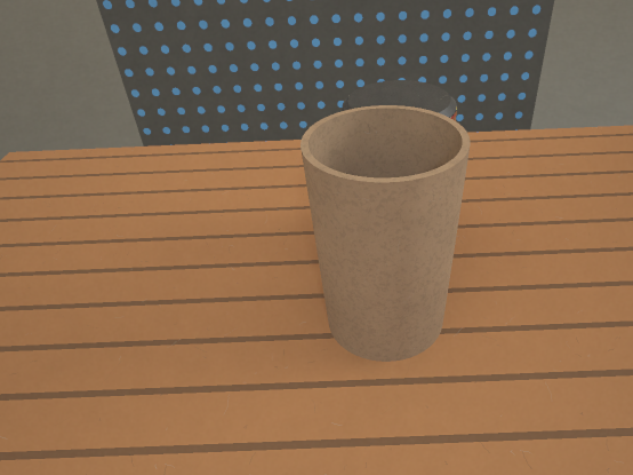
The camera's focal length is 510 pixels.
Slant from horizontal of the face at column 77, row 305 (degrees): 0°
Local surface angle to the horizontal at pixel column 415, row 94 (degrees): 0°
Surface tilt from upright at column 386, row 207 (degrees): 2°
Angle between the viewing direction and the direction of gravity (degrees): 53°
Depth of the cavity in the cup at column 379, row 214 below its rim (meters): 0.121 m
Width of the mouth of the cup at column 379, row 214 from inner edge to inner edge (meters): 0.075 m
